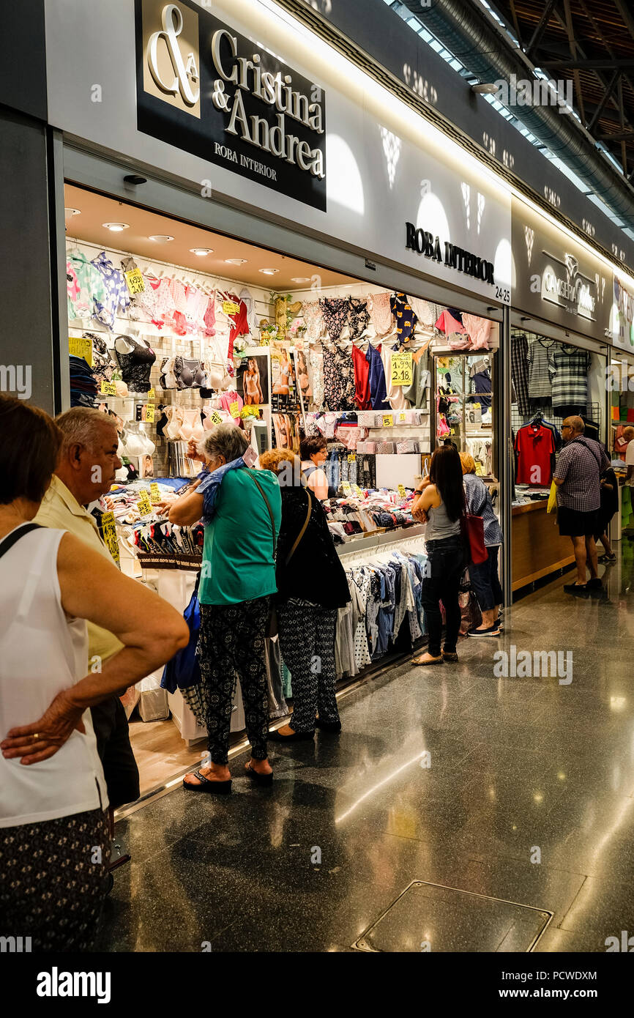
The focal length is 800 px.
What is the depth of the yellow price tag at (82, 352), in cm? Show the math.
Edge pixels: (90, 339), (90, 366)
Actual size ~ 12.1 cm
Size in the image = 366 - 339 = 27 px
Distance = focal length * actual size / size in the image = 800 * 12.1 / 27 = 358.5 cm
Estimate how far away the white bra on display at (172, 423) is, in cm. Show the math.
Edge pixels: (174, 406), (171, 440)
Actual size ~ 27.0 cm
Size in the image = sqrt((174 - 171)**2 + (440 - 406)**2) = 34 px
Distance = focal length * actual size / size in the image = 800 * 27.0 / 34 = 635.3 cm
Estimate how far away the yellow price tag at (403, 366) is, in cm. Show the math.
Edge pixels: (401, 352), (402, 386)
Actual size ~ 32.7 cm
Size in the image = sqrt((402 - 401)**2 + (386 - 352)**2) = 34 px
Distance = focal length * actual size / size in the image = 800 * 32.7 / 34 = 769.4 cm
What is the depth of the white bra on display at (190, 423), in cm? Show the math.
Edge pixels: (189, 409), (189, 441)
Actual size ~ 25.3 cm
Size in the image = 441 - 409 = 32 px
Distance = focal length * actual size / size in the image = 800 * 25.3 / 32 = 632.5 cm
